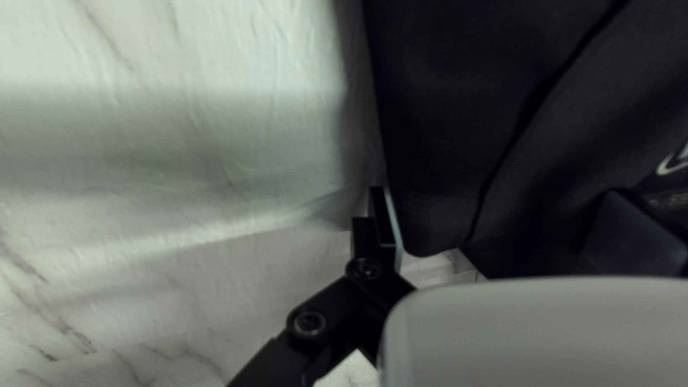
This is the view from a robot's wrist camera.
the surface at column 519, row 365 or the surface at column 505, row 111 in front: surface at column 519, row 365
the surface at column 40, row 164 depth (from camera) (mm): 119
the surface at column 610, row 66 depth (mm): 121
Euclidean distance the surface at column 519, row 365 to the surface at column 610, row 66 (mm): 107
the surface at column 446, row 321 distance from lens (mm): 72
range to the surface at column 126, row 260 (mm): 147
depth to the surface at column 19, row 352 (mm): 162
